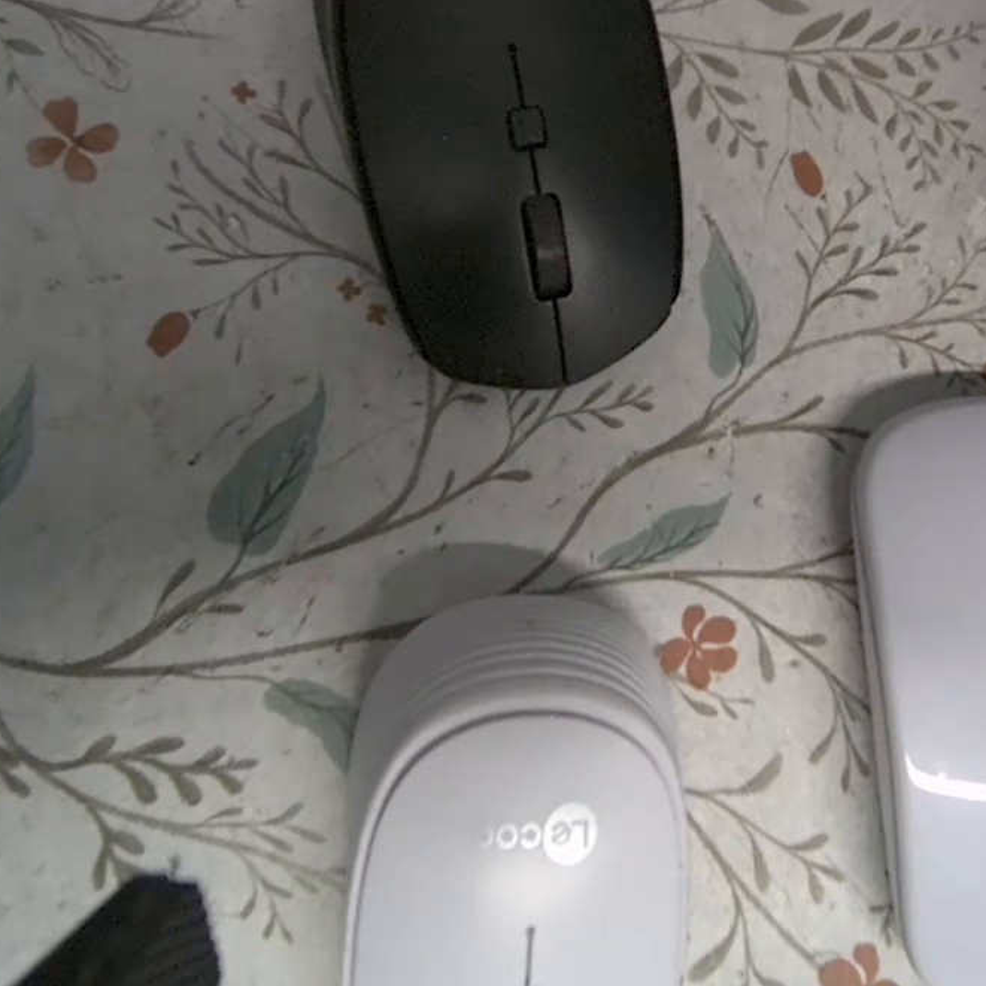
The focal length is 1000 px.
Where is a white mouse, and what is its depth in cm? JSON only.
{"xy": [518, 768], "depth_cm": 15.8}
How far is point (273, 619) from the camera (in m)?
0.181
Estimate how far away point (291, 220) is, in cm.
18.7
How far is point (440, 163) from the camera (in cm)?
16.8
